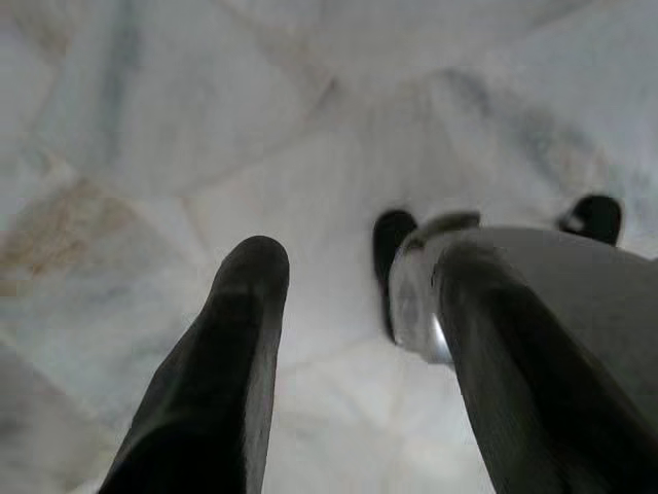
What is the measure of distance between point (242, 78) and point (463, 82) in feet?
1.01

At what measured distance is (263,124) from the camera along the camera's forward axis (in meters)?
0.59

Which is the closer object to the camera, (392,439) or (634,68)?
(634,68)

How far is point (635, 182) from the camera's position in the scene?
58.2cm

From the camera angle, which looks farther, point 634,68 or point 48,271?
point 48,271

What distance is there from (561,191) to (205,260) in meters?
0.53

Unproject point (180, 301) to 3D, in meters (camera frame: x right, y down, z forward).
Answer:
(-0.228, 0.082, 0.643)

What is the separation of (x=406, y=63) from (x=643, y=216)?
0.40m

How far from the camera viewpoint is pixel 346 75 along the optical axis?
22.68 inches

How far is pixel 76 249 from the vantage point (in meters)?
0.64

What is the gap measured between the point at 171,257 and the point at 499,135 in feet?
1.67

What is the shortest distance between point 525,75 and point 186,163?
0.49m

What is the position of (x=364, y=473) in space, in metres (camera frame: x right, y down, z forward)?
(0.058, 0.369, 0.680)

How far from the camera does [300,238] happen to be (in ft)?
2.02

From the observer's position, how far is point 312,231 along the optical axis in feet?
2.02

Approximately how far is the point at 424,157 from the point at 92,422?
69.2 cm

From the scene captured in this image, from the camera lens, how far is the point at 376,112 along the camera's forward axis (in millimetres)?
583

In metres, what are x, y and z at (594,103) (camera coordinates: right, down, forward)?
(0.365, -0.198, 0.567)

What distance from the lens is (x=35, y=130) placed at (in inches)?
24.28

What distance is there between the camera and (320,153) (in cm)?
59.5

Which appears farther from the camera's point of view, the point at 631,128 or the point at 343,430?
the point at 343,430
